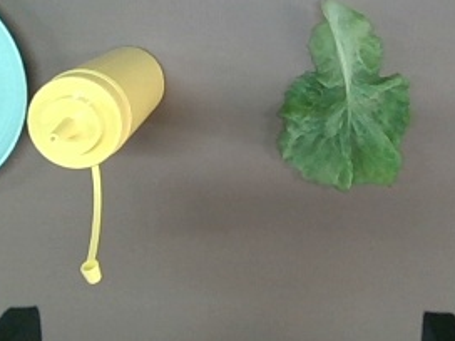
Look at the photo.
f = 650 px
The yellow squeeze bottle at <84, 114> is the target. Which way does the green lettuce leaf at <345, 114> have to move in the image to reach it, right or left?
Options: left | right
left
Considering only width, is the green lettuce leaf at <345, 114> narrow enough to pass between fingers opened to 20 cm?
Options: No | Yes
Yes
